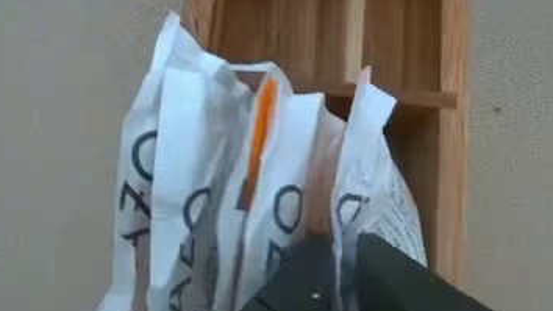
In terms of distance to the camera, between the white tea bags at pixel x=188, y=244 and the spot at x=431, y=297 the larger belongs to the white tea bags at pixel x=188, y=244.
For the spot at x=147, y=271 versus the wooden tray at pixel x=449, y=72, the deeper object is the wooden tray at pixel x=449, y=72.
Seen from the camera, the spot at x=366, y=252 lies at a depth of 3.7 inches.
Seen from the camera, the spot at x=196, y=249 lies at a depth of 3.9 inches.
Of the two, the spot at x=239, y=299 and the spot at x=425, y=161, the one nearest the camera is the spot at x=239, y=299.
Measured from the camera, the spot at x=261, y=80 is 4.3 inches away.
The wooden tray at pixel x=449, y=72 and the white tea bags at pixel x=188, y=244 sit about 3.3 inches from each other.
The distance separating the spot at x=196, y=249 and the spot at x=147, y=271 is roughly 0.4 inches.
